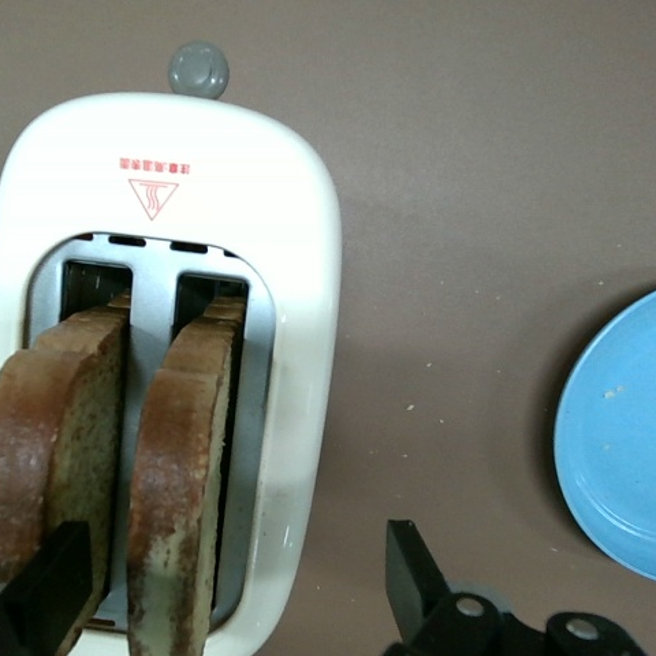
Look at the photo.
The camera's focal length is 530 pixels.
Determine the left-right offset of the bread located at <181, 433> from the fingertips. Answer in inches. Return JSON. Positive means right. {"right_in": -0.5}
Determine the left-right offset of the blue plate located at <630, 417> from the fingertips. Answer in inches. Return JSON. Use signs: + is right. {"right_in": 9.3}
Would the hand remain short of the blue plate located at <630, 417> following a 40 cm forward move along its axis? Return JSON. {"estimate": false}
